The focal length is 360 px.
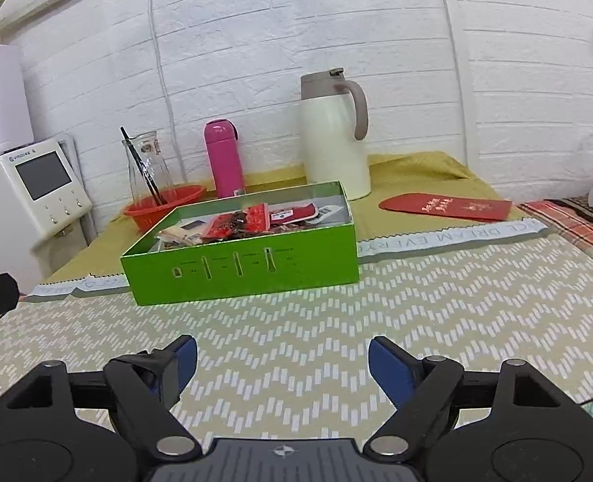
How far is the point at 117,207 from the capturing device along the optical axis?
0.87 meters

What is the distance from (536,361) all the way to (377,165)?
0.61 metres

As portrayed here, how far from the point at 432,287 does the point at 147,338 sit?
305 mm

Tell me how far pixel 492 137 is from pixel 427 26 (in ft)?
0.98

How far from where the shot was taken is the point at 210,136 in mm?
712

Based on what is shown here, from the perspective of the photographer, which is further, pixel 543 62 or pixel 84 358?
pixel 543 62

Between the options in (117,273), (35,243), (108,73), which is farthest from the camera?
(108,73)

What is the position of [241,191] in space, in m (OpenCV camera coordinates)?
(-0.115, -0.103, 0.753)

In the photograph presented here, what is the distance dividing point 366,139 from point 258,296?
0.52 m

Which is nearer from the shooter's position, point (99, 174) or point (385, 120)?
point (385, 120)

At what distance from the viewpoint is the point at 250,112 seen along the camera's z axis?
772mm

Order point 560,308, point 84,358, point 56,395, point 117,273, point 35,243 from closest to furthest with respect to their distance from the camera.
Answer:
point 56,395
point 560,308
point 84,358
point 117,273
point 35,243

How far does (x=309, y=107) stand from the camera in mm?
669

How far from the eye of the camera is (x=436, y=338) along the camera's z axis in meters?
0.28

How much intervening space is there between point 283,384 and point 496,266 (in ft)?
0.89

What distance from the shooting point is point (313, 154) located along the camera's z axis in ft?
2.29

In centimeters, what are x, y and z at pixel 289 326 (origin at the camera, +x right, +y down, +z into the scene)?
(-0.7, 8.1, 34.2)

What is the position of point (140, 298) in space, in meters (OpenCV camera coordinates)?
(-0.194, 0.071, 0.421)

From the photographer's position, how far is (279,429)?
227mm

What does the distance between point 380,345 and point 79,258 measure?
0.71 meters

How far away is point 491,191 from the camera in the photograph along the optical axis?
2.059ft

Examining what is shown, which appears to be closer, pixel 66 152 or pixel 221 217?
pixel 221 217

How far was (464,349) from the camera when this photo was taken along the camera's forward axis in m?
0.26
